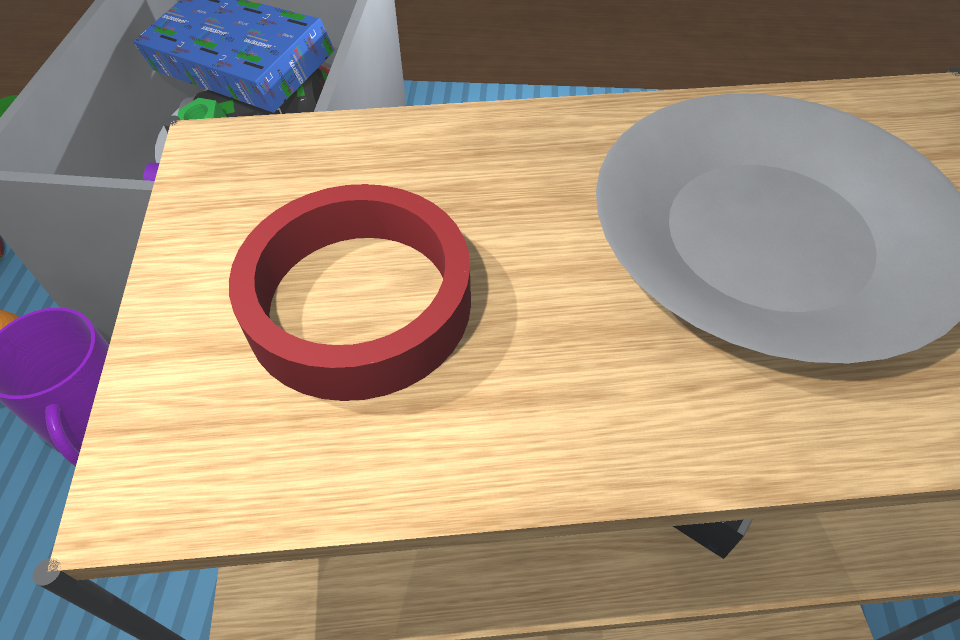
In the depth comparison of the plate @ (785, 227) and the box @ (237, 48), the closer one is the plate.
In the depth comparison of pixel (838, 242) and the mug @ (45, 363), the closer one is pixel (838, 242).
In the depth comparison of pixel (797, 442) and pixel (167, 295), the closer one is pixel (797, 442).
In the depth comparison of pixel (407, 297) and pixel (44, 260), the closer one is pixel (407, 297).
In the depth comparison of pixel (497, 1) and pixel (845, 618), the closer one is pixel (845, 618).
